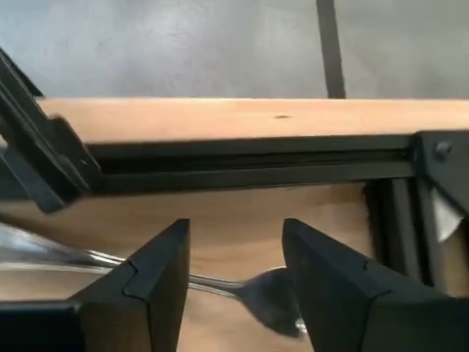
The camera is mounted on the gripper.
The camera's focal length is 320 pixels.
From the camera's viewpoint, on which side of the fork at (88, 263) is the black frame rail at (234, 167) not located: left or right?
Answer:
left
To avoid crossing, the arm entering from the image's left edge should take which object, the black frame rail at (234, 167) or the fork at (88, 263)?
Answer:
the fork
